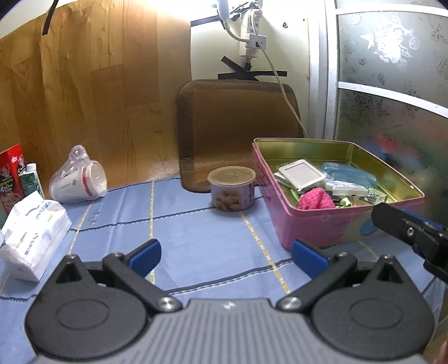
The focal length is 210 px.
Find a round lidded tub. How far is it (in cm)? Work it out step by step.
Position in the image: (231, 188)
Opposite edges: (210, 188), (254, 188)
Size in pixels = 254 - 210 = 44 px
Real size ≈ 7.7 cm
Distance = focal length × real size / size in pixels = 210 × 7.7 / 44 = 36.8 cm
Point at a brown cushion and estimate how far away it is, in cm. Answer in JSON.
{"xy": [238, 132], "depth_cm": 56.0}
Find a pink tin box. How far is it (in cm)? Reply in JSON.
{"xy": [330, 224], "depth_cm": 25.9}
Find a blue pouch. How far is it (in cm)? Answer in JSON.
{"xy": [350, 175], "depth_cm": 42.6}
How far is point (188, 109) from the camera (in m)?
0.51
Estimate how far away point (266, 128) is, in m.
0.58
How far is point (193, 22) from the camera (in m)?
0.41
